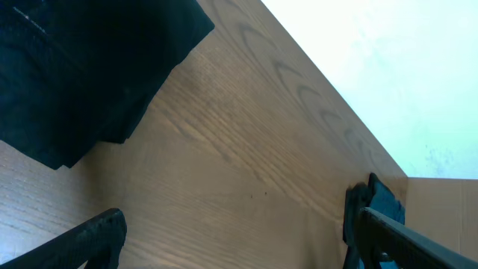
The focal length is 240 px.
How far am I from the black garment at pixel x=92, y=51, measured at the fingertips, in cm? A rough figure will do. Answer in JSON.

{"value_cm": 24}

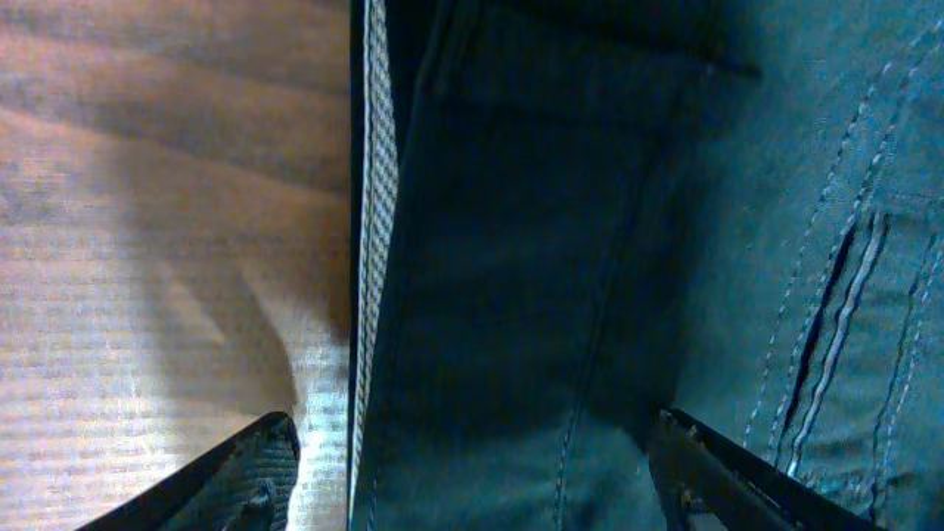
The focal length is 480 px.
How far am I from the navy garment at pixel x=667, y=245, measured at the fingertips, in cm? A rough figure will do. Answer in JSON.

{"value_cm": 5}

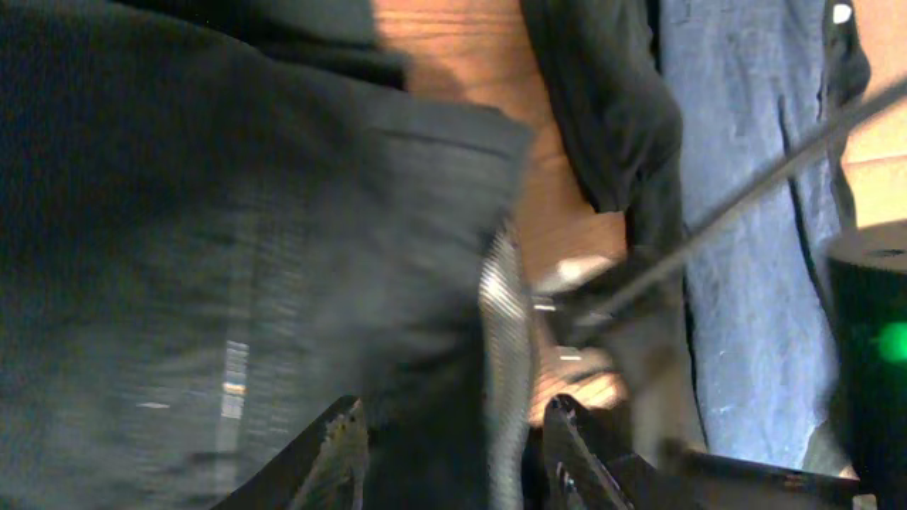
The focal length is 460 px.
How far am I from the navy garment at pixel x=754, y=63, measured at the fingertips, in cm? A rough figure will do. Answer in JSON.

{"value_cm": 43}

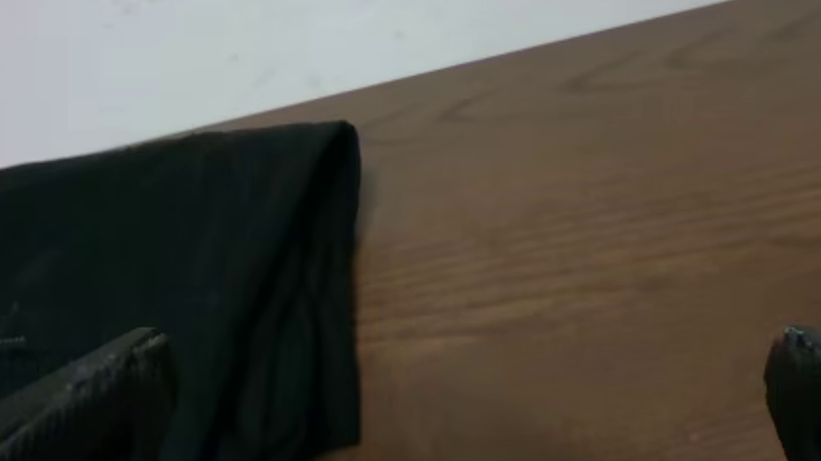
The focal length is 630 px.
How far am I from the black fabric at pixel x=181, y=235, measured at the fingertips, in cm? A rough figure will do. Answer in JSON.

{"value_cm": 25}

